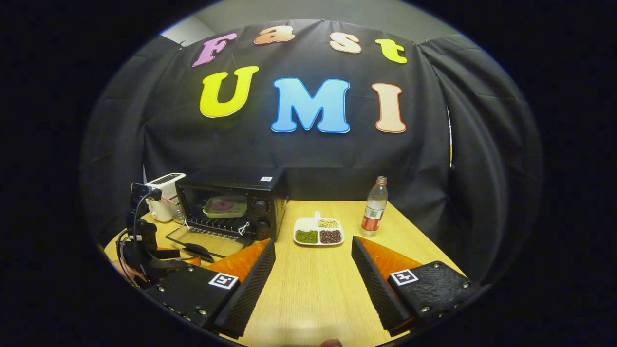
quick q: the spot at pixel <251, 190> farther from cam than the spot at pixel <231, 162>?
nope
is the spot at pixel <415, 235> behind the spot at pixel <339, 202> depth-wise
nope
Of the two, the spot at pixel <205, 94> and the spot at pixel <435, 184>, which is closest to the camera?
the spot at pixel <205, 94>
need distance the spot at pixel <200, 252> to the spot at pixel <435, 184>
105.8 cm
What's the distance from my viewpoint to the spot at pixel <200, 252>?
27.1 cm
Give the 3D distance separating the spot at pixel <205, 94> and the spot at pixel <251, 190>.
64.6 cm
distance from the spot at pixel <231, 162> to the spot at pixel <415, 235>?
83.3 cm
